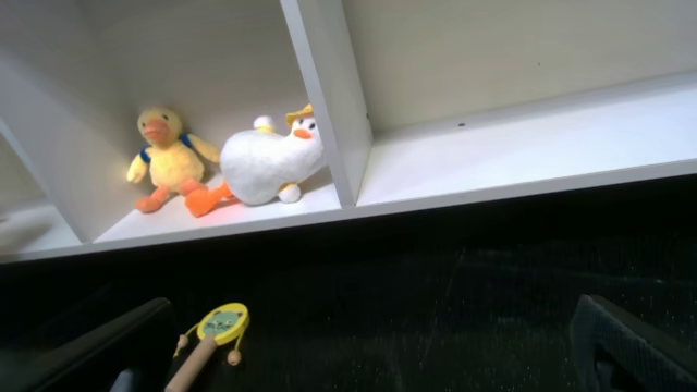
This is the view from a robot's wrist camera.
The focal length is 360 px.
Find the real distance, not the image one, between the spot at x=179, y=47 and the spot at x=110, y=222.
~0.232 m.
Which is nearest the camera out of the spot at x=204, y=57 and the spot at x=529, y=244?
The spot at x=529, y=244.
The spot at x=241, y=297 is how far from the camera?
~0.390 m.
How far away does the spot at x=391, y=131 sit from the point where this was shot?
~0.475 m.
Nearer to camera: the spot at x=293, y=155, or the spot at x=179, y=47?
The spot at x=293, y=155.
